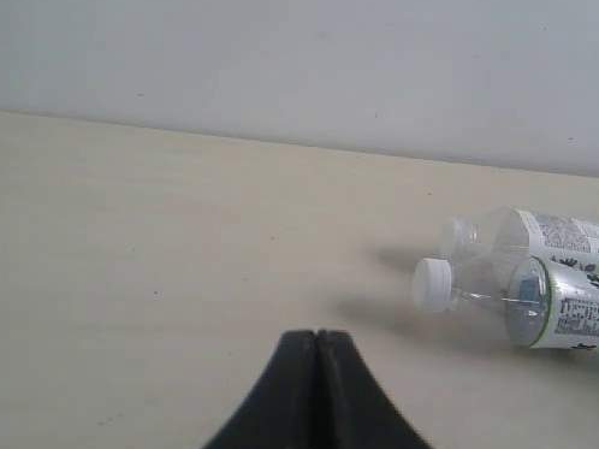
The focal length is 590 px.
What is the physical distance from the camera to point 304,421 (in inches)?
3.36

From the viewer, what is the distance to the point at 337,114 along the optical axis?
0.643 m

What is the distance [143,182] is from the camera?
0.541m

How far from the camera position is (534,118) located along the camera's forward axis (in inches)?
26.76

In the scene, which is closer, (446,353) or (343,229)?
(446,353)

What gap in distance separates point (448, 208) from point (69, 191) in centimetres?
36.2

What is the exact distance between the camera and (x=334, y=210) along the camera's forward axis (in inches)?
22.24

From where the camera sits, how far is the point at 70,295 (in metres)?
0.416

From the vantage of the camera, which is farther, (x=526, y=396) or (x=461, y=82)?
(x=461, y=82)

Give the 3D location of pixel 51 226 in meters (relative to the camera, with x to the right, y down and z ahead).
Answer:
(-0.193, 0.002, 0.470)

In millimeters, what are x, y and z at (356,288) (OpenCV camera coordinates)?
(46, 52, 480)

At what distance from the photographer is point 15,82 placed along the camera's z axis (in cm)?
57.6

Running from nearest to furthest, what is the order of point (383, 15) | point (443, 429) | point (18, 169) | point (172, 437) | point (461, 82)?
point (172, 437), point (443, 429), point (18, 169), point (383, 15), point (461, 82)

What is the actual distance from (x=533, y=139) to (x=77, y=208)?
511 millimetres

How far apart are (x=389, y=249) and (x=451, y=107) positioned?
217 millimetres

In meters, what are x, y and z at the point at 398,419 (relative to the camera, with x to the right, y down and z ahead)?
(0.014, 0.028, 0.085)

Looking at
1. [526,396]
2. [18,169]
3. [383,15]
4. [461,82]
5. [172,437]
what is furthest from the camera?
[461,82]

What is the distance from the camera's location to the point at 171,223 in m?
0.502

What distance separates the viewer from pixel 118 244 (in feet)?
1.535

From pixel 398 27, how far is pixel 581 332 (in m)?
0.335

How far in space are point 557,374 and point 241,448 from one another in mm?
430

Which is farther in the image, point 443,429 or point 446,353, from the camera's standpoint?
point 446,353

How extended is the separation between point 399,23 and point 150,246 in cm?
32.7
